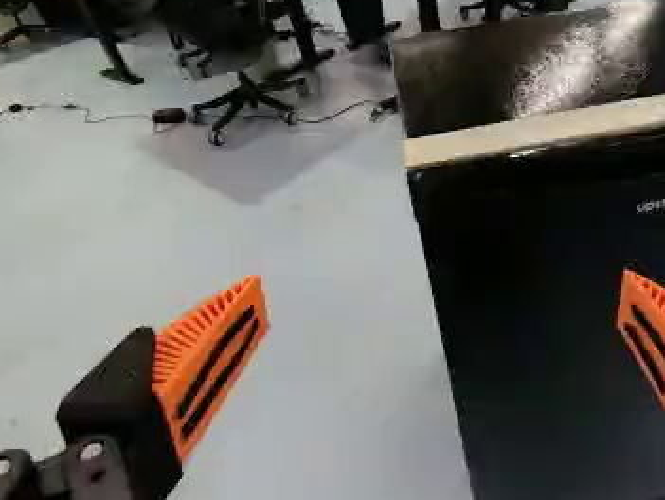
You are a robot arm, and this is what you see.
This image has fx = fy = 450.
| more remote of the spot at pixel [360, 385] and the spot at pixel [442, 267] | spot at pixel [360, 385] |
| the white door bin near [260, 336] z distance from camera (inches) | White door bin not found |
